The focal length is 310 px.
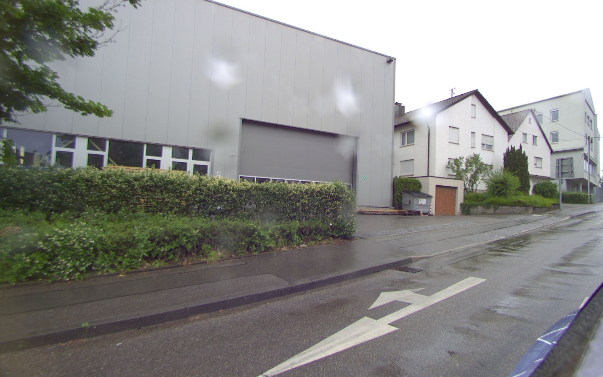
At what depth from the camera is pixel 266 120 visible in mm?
18195

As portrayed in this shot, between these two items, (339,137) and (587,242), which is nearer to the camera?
(587,242)

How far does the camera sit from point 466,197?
24.6 meters

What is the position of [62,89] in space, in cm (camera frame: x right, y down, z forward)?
(-484, -189, 642)

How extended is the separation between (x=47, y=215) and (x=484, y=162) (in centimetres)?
2723

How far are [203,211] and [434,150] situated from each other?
24.0 metres

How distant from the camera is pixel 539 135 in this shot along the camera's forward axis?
40958 millimetres

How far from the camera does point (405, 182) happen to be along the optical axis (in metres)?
22.3

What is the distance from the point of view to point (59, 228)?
17.2 feet

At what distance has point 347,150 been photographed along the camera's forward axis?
21064 millimetres

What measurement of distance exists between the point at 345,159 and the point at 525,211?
1241 centimetres

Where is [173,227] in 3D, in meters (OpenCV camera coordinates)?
(-2.35, 0.78, 5.93)

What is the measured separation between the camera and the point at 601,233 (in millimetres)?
11484

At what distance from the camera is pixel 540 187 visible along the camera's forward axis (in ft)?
90.6

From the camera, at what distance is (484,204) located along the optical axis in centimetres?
2269

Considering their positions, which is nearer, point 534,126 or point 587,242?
point 587,242

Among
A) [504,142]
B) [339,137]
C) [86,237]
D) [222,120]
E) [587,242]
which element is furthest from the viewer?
[504,142]

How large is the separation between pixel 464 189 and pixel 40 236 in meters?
25.4

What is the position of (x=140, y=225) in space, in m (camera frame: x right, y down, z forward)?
(-2.89, 0.71, 5.75)

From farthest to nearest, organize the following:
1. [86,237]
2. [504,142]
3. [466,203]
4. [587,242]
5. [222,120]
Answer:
1. [504,142]
2. [466,203]
3. [222,120]
4. [587,242]
5. [86,237]

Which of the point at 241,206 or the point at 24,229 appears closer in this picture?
the point at 24,229

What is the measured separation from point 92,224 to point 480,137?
31539mm

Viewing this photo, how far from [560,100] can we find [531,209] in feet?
130
